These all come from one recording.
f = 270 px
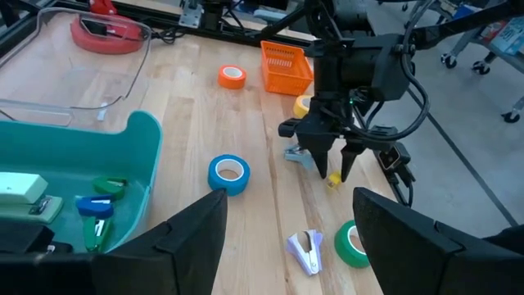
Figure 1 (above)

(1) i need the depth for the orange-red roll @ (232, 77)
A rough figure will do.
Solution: 57 centimeters
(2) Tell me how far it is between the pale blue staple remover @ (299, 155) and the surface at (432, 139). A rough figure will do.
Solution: 216 centimeters
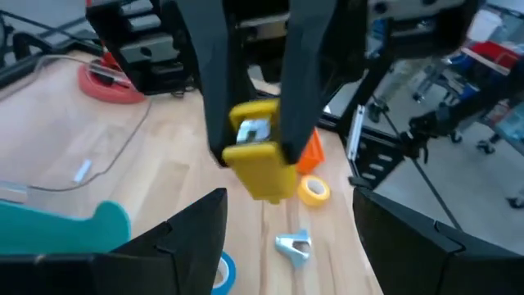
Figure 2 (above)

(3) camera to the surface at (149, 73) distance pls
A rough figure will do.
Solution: 16 centimeters
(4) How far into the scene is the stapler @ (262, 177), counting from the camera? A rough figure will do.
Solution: 9 centimeters
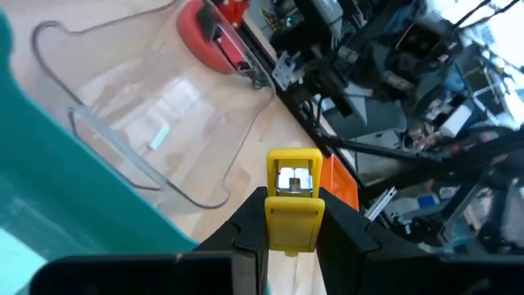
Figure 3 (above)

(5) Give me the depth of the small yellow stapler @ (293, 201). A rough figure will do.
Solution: 8 centimeters
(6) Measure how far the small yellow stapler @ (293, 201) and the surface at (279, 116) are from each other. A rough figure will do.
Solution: 53 centimeters
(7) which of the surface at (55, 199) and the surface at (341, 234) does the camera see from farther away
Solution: The surface at (55, 199)
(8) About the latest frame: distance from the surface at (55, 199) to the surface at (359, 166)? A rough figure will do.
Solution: 82 centimeters
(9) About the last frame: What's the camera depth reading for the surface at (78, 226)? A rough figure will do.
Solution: 21 centimeters
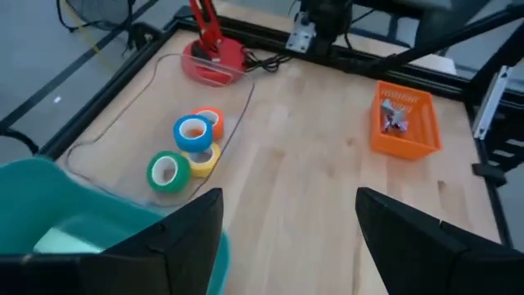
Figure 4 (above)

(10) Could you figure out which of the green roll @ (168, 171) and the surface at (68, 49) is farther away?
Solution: The surface at (68, 49)
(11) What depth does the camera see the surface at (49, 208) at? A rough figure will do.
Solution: 33 centimeters
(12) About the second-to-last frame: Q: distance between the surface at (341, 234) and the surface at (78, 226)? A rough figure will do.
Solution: 22 centimeters
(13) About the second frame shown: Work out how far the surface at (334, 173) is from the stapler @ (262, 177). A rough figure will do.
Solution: 56 centimeters
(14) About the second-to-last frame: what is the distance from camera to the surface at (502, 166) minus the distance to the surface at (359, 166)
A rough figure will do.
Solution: -25 centimeters
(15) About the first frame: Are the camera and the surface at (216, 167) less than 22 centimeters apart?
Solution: No
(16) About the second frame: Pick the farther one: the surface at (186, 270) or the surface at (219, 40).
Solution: The surface at (219, 40)
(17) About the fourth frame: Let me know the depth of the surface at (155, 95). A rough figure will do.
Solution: 53 centimeters
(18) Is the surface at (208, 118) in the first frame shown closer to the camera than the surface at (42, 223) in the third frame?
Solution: No
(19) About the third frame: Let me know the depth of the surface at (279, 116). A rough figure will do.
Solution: 59 centimeters
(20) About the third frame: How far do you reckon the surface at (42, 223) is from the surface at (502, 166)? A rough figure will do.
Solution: 85 centimeters
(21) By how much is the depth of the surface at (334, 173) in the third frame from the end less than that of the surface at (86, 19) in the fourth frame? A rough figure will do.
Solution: 129 centimeters
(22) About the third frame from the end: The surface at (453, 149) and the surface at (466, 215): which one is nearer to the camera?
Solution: The surface at (466, 215)
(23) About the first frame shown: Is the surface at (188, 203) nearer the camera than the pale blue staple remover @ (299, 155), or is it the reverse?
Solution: The surface at (188, 203)
